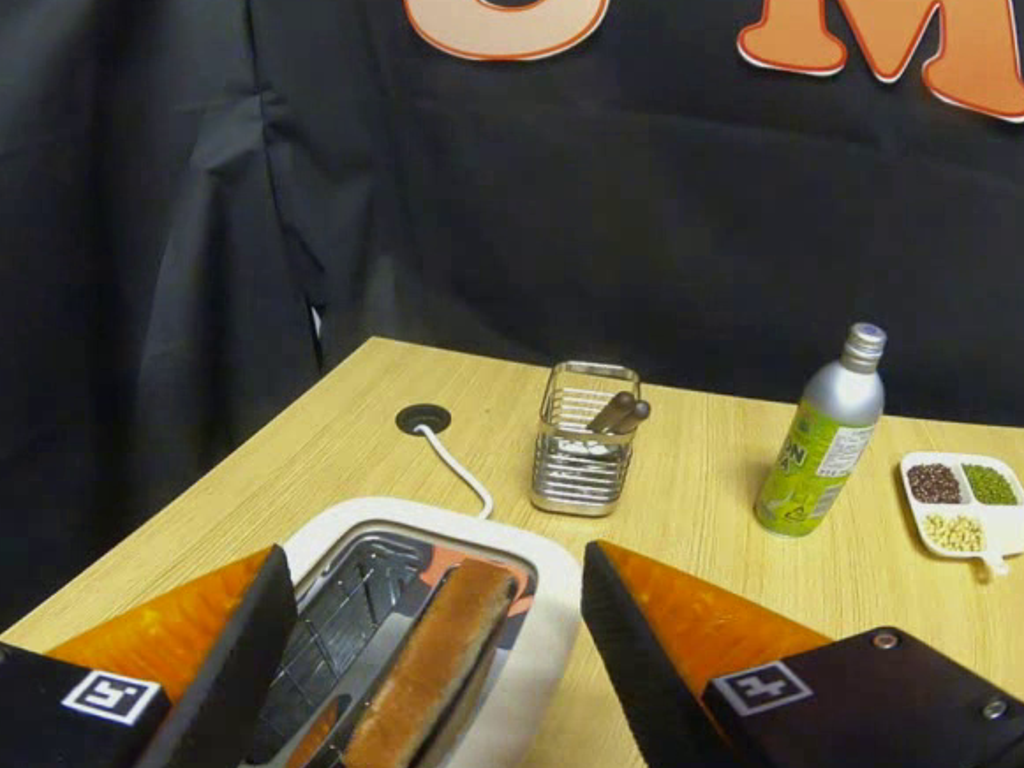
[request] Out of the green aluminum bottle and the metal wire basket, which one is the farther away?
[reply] The metal wire basket.
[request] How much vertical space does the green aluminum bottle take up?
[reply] 0.189m.
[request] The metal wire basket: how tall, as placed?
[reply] 0.098m.
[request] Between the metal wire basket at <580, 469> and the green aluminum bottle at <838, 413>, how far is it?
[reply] 0.189m.
